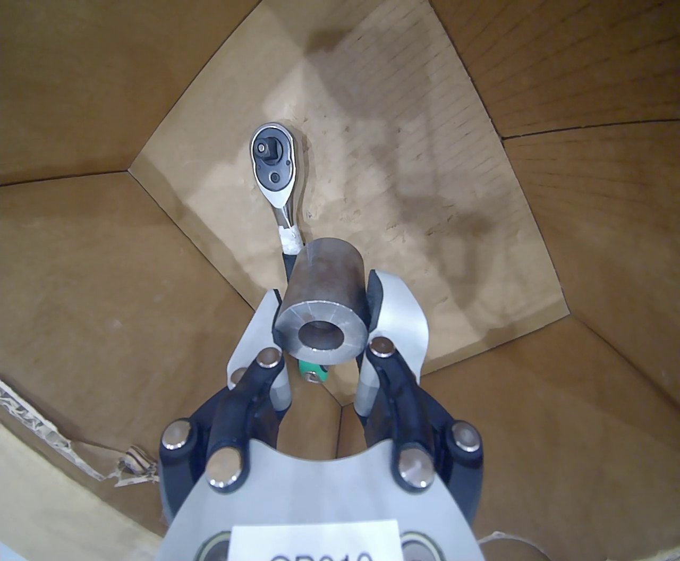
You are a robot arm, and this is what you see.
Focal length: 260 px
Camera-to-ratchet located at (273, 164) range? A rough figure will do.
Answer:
about 15 cm
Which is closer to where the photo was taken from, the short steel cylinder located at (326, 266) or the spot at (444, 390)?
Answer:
the short steel cylinder located at (326, 266)
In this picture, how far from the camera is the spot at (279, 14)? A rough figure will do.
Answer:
about 14 cm
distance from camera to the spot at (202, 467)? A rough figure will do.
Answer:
about 6 cm
